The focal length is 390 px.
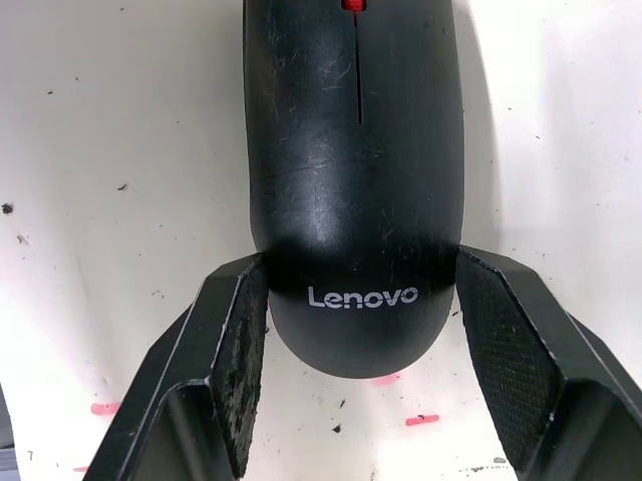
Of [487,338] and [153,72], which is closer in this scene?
[487,338]

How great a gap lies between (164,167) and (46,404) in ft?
0.29

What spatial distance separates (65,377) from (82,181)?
0.07m

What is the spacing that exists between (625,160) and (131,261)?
16.3cm

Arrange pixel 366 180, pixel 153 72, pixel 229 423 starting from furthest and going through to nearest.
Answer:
pixel 153 72
pixel 366 180
pixel 229 423

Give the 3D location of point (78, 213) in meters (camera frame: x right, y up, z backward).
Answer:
(-0.075, 0.008, -0.123)

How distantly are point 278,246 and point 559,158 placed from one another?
9.7 centimetres

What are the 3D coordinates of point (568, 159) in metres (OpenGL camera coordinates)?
(0.081, 0.025, -0.125)

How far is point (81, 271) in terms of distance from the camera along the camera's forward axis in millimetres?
125

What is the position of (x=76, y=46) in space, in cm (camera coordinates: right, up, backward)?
(-7.3, 5.8, -11.7)

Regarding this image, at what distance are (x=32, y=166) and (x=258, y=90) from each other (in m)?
0.08

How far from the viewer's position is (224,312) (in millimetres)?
67

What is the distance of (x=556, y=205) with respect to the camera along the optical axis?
12.7 centimetres

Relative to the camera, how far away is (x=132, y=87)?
0.390 ft

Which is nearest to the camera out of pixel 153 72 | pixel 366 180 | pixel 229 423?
pixel 229 423

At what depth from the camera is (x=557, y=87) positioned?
0.403 ft

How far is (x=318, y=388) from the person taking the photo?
0.435 feet

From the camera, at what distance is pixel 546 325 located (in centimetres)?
6.2

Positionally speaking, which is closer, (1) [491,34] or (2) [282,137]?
(2) [282,137]

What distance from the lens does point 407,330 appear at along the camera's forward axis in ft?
0.30

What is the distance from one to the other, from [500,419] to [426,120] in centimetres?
6.4

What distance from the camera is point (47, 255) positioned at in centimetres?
12.4
